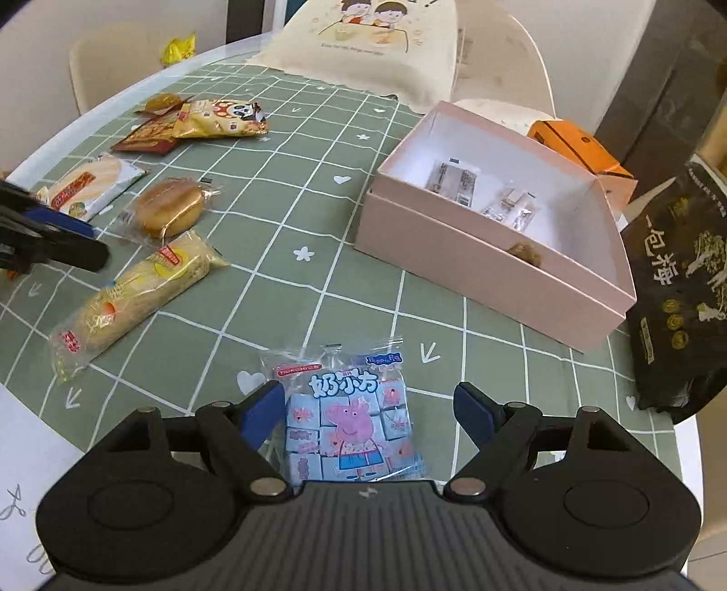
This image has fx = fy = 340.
Point to a cream cover.
(x=377, y=50)

Find a yellow panda pack and give the pixel.
(x=222, y=120)

In this picture, how far from the camera is the green checked tablecloth at (x=291, y=191)? Reply in plain English.
Seen from the camera, the green checked tablecloth at (x=291, y=191) lies at a depth of 26.1 cm.

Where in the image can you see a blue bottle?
There isn't a blue bottle in this view.

